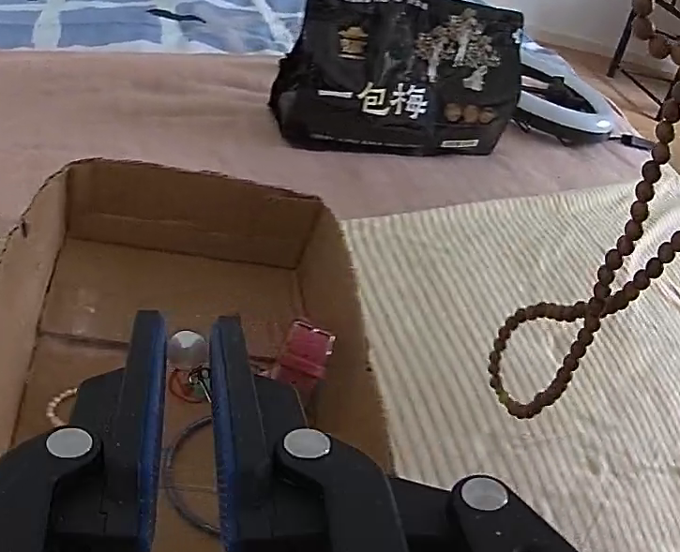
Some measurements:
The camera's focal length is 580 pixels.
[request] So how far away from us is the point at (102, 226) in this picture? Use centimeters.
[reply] around 33.7 centimeters
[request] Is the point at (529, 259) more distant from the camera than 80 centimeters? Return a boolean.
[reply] false
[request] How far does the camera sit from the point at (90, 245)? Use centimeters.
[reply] around 33.7 centimeters
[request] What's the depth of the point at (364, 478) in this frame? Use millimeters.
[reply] around 81 millimeters
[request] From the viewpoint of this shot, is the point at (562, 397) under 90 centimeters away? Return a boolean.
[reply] true
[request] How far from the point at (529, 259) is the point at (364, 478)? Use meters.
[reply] around 0.428 meters
